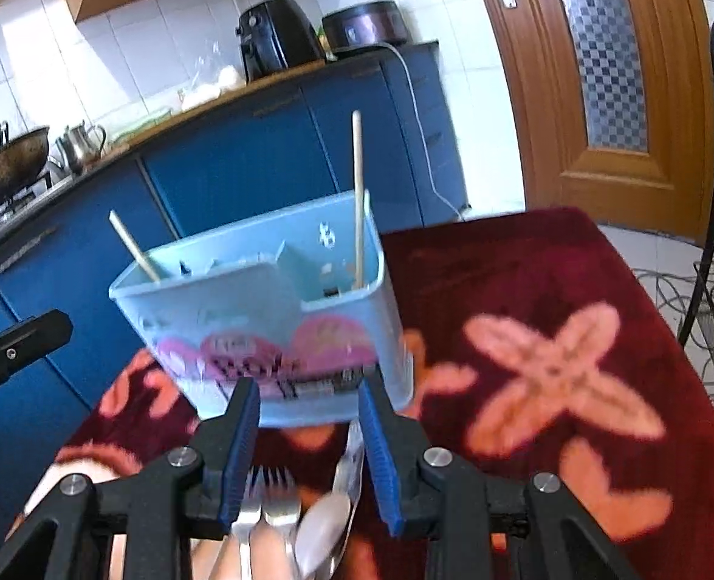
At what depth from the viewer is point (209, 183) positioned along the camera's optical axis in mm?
748

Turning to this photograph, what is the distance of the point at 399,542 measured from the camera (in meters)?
0.169

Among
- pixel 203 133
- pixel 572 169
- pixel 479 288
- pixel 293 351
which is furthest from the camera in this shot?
pixel 572 169

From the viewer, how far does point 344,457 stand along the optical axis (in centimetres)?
22.3

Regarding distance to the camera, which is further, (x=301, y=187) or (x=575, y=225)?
(x=301, y=187)

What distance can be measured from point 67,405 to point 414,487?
0.810 m

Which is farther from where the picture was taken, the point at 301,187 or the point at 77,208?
the point at 301,187

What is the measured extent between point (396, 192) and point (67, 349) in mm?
1088

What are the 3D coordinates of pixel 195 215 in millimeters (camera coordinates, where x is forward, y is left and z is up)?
(739, 344, 162)

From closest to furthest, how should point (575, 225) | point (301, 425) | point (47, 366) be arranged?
point (301, 425) → point (575, 225) → point (47, 366)

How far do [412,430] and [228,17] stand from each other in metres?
1.596

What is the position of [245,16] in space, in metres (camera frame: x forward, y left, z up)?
(0.940, 0.329, 0.905)

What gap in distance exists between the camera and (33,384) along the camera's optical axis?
51.2 cm

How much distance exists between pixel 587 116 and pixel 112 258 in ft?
5.037

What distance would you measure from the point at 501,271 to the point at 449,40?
1343 millimetres

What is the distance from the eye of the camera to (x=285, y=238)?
255mm

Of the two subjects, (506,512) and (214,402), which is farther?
(214,402)

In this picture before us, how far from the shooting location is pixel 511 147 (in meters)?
1.384

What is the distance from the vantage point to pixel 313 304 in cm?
21.0

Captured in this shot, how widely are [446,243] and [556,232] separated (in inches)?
5.27

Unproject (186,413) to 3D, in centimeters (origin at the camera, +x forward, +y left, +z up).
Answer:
(30.5, 15.5, -11.5)

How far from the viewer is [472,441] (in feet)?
0.710

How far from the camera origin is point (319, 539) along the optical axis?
0.173m
